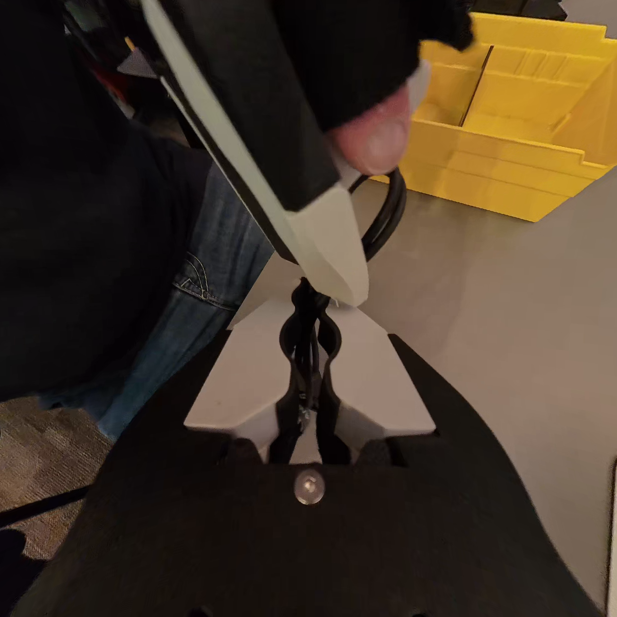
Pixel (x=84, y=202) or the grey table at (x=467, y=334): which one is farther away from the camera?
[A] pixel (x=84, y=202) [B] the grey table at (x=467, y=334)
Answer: [B]
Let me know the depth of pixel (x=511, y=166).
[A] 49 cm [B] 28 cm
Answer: [B]
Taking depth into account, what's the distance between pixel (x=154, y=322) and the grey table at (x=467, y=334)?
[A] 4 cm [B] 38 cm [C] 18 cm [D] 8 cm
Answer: [B]
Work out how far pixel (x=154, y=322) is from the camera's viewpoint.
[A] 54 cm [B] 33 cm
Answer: [B]
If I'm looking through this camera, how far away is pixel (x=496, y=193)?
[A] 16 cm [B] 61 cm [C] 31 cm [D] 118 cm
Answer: [C]
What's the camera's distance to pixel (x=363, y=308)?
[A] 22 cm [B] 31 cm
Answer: [B]
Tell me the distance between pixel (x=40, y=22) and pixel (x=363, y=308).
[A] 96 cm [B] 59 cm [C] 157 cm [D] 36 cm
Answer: [D]
